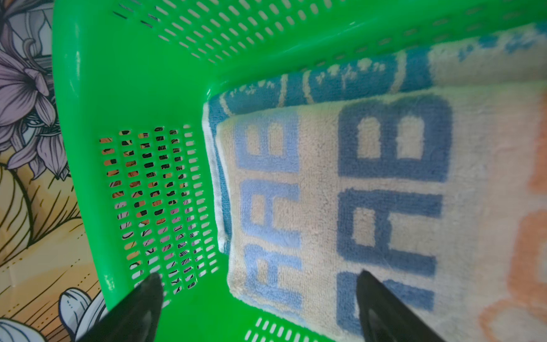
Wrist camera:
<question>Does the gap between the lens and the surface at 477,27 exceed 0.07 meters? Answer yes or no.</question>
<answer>yes</answer>
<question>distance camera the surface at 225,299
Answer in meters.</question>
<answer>approx. 0.195 meters</answer>
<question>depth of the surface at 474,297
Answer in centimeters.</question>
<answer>approx. 9.3 centimeters</answer>
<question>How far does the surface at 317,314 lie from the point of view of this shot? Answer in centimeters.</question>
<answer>approx. 12.8 centimeters</answer>
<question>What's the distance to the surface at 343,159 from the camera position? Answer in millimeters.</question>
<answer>approx. 103 millimeters</answer>
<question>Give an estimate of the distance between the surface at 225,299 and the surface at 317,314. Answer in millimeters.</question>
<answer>approx. 102 millimeters</answer>
